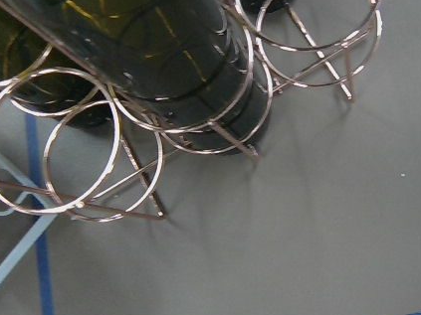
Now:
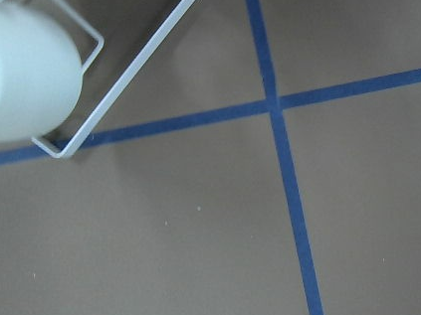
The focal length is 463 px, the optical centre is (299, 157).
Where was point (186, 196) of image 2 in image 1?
out of view
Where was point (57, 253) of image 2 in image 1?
out of view
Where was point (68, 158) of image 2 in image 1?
out of view
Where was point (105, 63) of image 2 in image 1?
out of view
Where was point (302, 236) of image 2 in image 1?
out of view
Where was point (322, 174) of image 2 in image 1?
out of view
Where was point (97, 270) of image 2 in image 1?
out of view
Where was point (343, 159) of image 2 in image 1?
out of view
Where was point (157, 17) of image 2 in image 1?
out of view
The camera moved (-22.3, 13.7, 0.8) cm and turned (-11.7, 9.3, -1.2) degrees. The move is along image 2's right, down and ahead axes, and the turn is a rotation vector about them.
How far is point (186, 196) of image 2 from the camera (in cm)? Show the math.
Same point in image 1: out of view, so can't triangulate
Estimated depth ≈ 32.9 cm
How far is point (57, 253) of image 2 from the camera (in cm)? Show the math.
Same point in image 1: out of view, so can't triangulate
Estimated depth ≈ 32.9 cm
